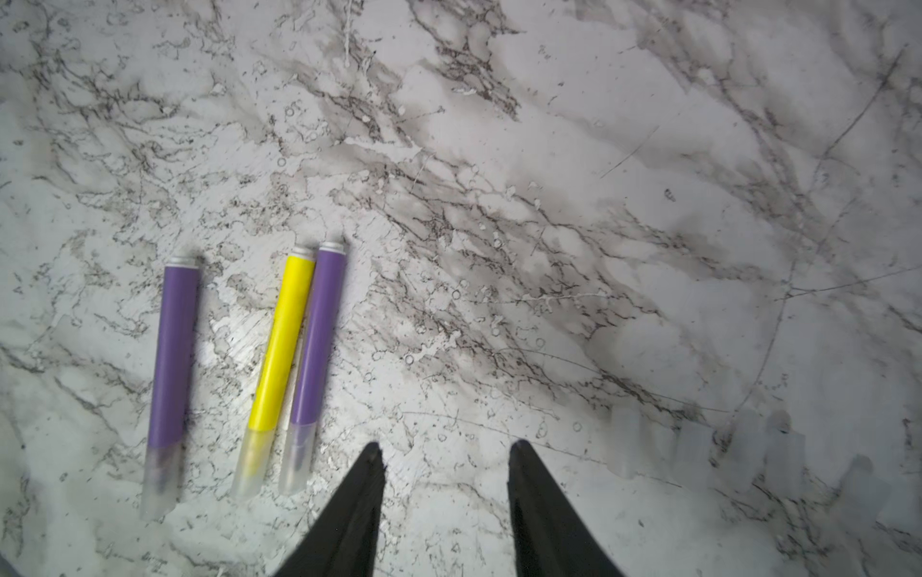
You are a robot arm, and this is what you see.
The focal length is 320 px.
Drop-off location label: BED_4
At what distance from the camera does the yellow capped pen at (282, 344) appear, in mm?
approximately 184 mm
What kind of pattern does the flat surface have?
Marble-like veining
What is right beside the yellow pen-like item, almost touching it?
A purple pen-like item with a translucent end is right beside it.
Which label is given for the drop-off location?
BED_4
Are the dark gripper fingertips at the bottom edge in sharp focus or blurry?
Somewhat blurry
Is the blurred translucent shapes at (747, 445) less than 600 mm from where the fingers end? (Y/N)
Y
Should the hand be moved left or right to match up with the yellow capped pen at (282, 344)?
left
